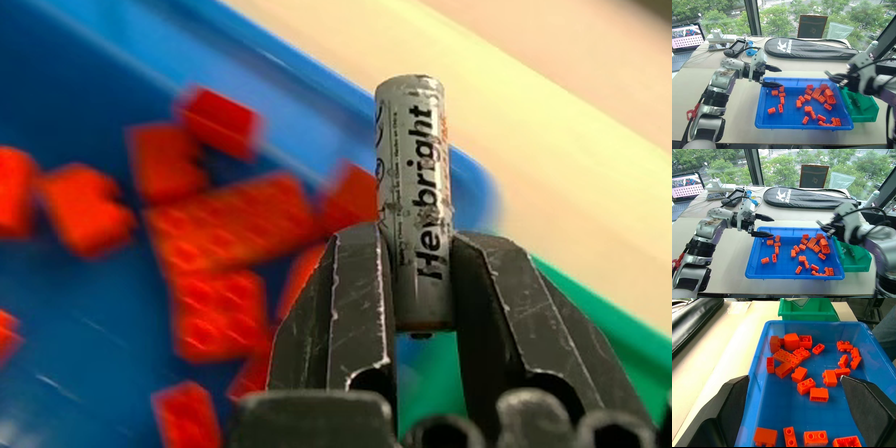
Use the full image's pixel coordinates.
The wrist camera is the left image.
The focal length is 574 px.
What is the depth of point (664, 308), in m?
0.28
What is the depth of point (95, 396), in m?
0.20
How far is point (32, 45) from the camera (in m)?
0.25
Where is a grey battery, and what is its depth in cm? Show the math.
Position in the image: (412, 196)
Edge pixels: (379, 204), (451, 202)
Size in pixels = sqrt((451 - 379)^2 + (204 - 202)^2) = 72 px
Physical size: about 1.4 cm
Depth = focal length * physical size / size in pixels = 574 * 1.4 / 72 = 11.2 cm
